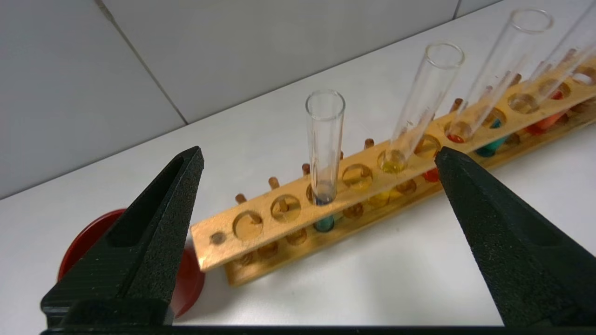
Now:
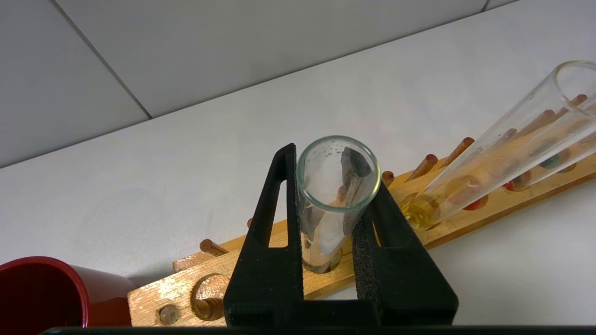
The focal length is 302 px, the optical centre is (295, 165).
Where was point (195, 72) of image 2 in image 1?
[221, 84]
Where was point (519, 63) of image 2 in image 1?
[486, 58]
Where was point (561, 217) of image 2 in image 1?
[522, 175]
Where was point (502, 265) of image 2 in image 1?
hidden
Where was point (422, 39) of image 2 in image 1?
[403, 45]
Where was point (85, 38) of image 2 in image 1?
[143, 63]
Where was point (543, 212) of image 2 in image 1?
[507, 172]
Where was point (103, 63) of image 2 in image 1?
[154, 80]
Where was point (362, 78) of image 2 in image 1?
[355, 80]
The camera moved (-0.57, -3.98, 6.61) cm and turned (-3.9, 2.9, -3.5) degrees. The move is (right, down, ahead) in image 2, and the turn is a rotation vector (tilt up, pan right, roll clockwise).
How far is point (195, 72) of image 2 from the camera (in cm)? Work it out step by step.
In image 1: (221, 84)
Lens distortion: small
Corrected for the turn = (221, 84) rotated by (3.9, -2.9, 3.5) degrees = (209, 55)
Parallax in y = 55 - 72 = -17 px
Pixels from centre = 55 - 165 = -110 px
Depth = (focal length * move down - pixels from centre * move ahead) / parallax = (302 * (-3.98) - (-110) * 6.61) / (-17) = (-1201.96 - (-727.1)) / (-17) = -474.86 / (-17) = 27.9 cm
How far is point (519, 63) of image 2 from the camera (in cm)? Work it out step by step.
In image 1: (486, 58)
Lens distortion: small
Corrected for the turn = (486, 58) rotated by (3.9, -2.9, 3.5) degrees = (476, 49)
Parallax in x = 476 - 519 = -43 px
Pixels from centre = 476 - 295 = 181 px
Depth = (focal length * move right - pixels from centre * move ahead) / parallax = (302 * (-0.57) - 181 * 6.61) / (-43) = (-172.14 - 1196.41) / (-43) = -1368.55 / (-43) = 31.8 cm
